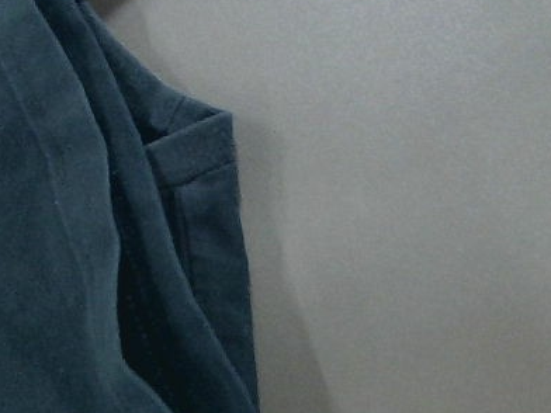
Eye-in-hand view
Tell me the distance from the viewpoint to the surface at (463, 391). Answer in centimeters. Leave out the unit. 18.2
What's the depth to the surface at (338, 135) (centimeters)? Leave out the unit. 20.0
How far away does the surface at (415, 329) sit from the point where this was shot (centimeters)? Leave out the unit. 18.7
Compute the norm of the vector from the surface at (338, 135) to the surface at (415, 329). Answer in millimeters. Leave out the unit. 61
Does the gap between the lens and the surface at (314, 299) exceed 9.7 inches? no
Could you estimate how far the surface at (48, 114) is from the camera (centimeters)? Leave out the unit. 20.5
